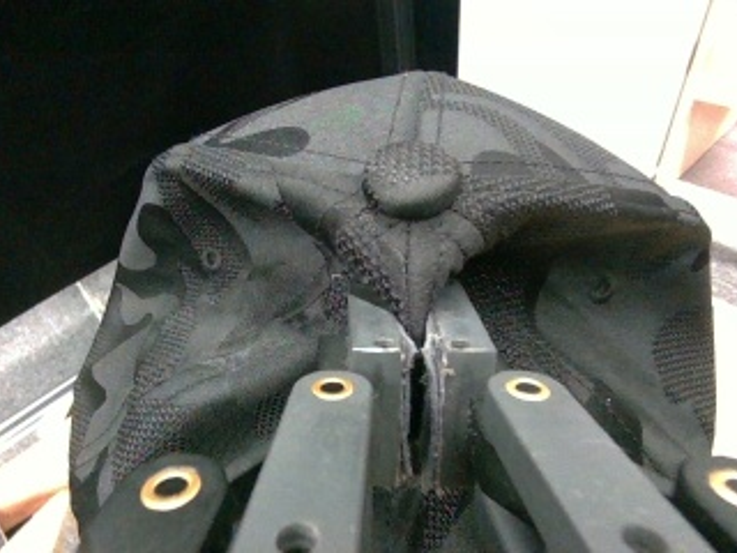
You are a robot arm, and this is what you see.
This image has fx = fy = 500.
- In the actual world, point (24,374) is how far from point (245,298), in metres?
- 1.636 metres
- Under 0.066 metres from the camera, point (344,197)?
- no
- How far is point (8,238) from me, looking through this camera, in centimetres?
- 129.4 centimetres
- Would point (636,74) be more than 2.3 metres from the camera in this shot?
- no
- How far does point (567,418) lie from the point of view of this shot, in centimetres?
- 6.7 centimetres
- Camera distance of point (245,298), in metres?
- 0.117 metres
